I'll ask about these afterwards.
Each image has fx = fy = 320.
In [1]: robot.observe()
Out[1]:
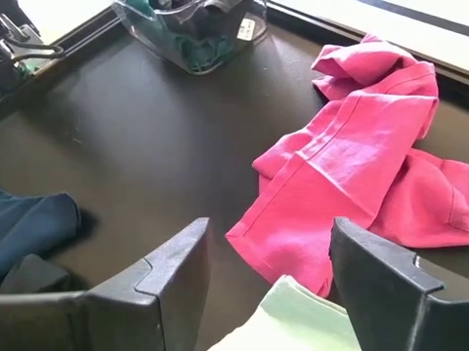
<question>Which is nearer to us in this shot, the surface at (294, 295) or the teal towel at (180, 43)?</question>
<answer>the surface at (294, 295)</answer>
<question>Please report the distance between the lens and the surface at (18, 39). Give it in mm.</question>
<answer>It's roughly 539 millimetres from the lens.</answer>
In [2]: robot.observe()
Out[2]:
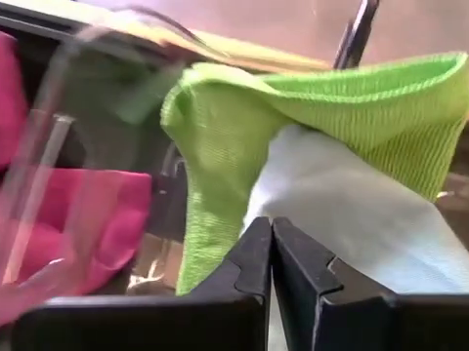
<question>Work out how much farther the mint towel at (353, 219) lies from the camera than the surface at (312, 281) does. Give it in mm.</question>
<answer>Roughly 64 millimetres.</answer>
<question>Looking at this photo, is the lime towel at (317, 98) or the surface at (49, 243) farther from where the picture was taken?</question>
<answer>The surface at (49, 243), by depth.</answer>
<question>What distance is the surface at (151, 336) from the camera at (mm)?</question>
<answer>The surface at (151, 336) sits about 37 millimetres away.</answer>
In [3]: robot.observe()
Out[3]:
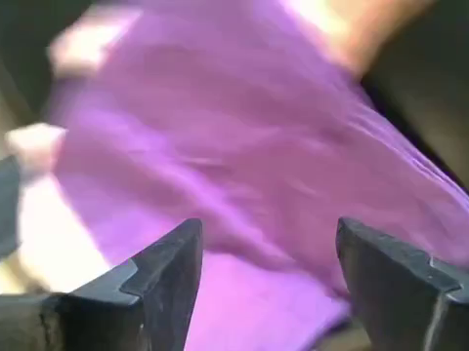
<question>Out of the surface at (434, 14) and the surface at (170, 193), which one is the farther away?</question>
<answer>Farther: the surface at (170, 193)</answer>
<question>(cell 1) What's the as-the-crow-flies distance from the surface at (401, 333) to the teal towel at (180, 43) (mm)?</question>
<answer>Roughly 444 millimetres in a straight line.</answer>
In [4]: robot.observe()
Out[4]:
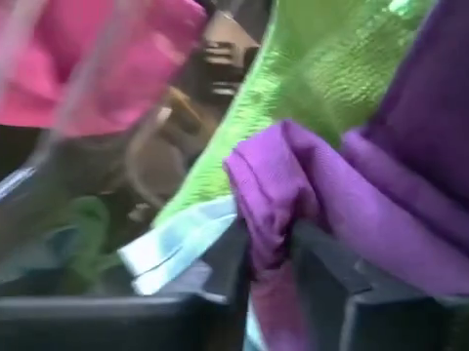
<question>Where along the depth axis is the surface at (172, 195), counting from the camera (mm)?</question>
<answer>Estimated at 176 millimetres.</answer>
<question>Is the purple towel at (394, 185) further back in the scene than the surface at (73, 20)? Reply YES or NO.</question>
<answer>NO</answer>
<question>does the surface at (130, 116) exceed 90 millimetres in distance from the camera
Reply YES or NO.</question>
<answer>YES</answer>
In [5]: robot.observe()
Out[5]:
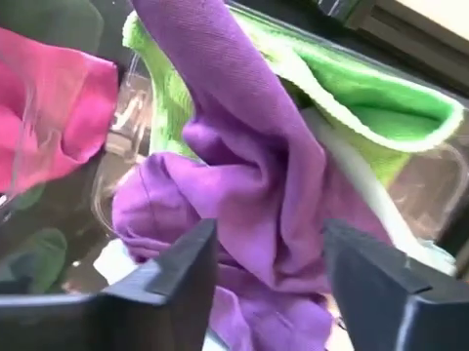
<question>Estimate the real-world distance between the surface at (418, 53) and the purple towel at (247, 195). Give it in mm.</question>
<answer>My estimate is 136 millimetres.</answer>
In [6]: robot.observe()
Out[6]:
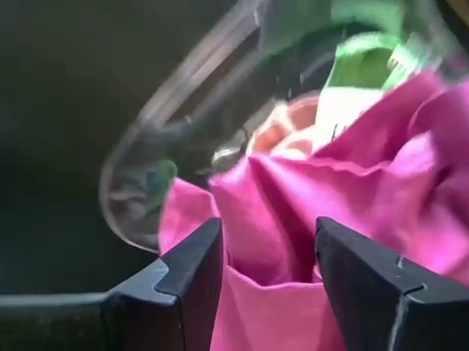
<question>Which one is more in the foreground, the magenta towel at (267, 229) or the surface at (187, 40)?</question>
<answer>The magenta towel at (267, 229) sits closer.</answer>
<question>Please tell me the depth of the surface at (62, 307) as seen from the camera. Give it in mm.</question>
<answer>I'd estimate 36 millimetres.</answer>
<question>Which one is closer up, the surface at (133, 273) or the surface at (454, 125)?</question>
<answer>The nearer one is the surface at (454, 125).</answer>
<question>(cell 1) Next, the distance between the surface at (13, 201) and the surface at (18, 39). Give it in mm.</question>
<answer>Roughly 307 millimetres.</answer>
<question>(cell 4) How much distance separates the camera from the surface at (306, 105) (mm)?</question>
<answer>128 millimetres from the camera.</answer>
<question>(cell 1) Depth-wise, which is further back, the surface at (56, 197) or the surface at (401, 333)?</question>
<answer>The surface at (56, 197), I'd say.</answer>
